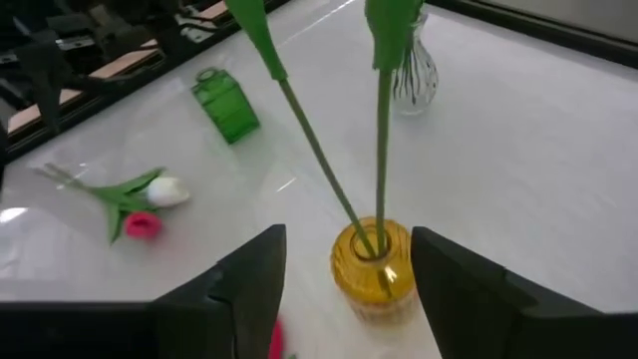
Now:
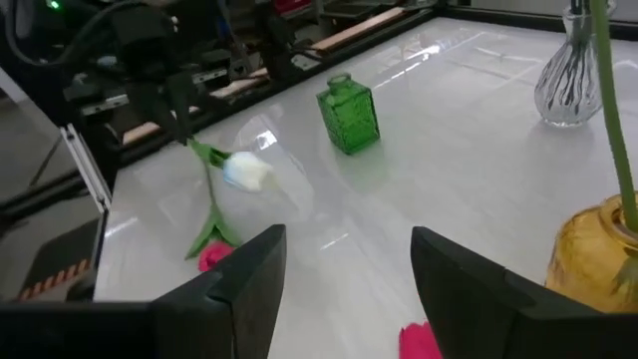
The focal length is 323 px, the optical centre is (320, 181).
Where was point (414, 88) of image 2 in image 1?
[299, 66]
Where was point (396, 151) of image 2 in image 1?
[272, 139]
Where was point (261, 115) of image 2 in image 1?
[155, 95]
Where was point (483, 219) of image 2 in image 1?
[329, 208]
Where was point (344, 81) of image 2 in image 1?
[213, 75]
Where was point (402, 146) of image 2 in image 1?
[278, 133]
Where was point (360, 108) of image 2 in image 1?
[233, 101]
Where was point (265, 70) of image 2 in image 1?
[155, 41]
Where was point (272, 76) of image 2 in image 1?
[164, 51]
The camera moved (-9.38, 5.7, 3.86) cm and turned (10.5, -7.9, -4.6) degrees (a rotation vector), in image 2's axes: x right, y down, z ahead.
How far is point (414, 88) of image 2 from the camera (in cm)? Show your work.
In image 1: (299, 66)
Lens distortion: small
Without the rotation = (299, 66) rotated by (-10.5, 7.9, 4.6) degrees = (350, 130)
Shift in x = 350 − 414 = -64 px
Pixels from centre = 350 − 320 = 30 px
Depth = (focal length × move right − pixels from centre × move ahead) / shift = (323 × (-9.38) − 30 × 3.86) / (-64) = (-3029.74 − 115.8) / (-64) = -3145.54 / (-64) = 49.1 cm
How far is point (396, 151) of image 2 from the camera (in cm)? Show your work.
In image 1: (272, 139)
Lens distortion: small
Without the rotation = (272, 139) rotated by (-10.5, 7.9, 4.6) degrees = (318, 197)
Shift in x = 318 − 396 = -78 px
Pixels from centre = 318 − 320 = -2 px
Depth = (focal length × move right − pixels from centre × move ahead) / shift = (323 × (-9.38) − (-2) × 3.86) / (-78) = (-3029.74 − (-7.72)) / (-78) = -3022.02 / (-78) = 38.7 cm
